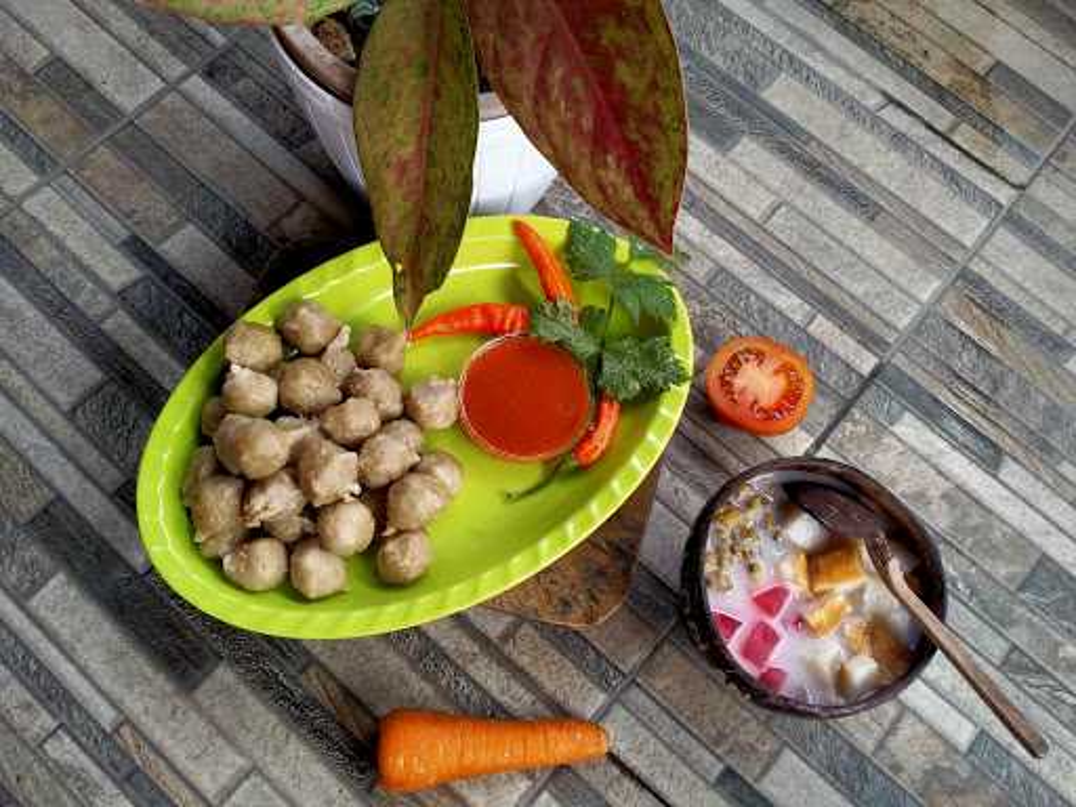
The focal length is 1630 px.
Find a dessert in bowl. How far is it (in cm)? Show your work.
Pixel: (805, 593)
Opposite edges: (709, 503), (904, 686)
Size in the image = sqrt((904 - 709)^2 + (686 - 503)^2) = 267 px
Real size: about 12.9 cm
Distance = focal length * real size / size in the image = 1630 * 12.9 / 267 = 78.8 cm
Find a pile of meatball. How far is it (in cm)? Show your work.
Pixel: (318, 457)
Opposite edges: (293, 587), (347, 326)
Size in the image = sqrt((347 - 293)^2 + (587 - 326)^2) = 267 px
Real size: about 12.7 cm
Distance = focal length * real size / size in the image = 1630 * 12.7 / 267 = 77.5 cm
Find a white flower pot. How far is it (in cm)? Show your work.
Pixel: (335, 129)
Opposite edges: (280, 64), (547, 188)
Size in the image = sqrt((547 - 280)^2 + (188 - 64)^2) = 294 px
Real size: about 13.9 cm
Distance = focal length * real size / size in the image = 1630 * 13.9 / 294 = 77.1 cm
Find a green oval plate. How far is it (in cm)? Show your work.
Pixel: (471, 520)
Opposite edges: (152, 557), (690, 356)
Size in the image = sqrt((690 - 152)^2 + (557 - 356)^2) = 574 px
Real size: about 27.6 cm
Distance = focal length * real size / size in the image = 1630 * 27.6 / 574 = 78.4 cm
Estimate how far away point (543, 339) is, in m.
0.802
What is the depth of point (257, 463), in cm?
75.9
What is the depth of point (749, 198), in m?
0.932
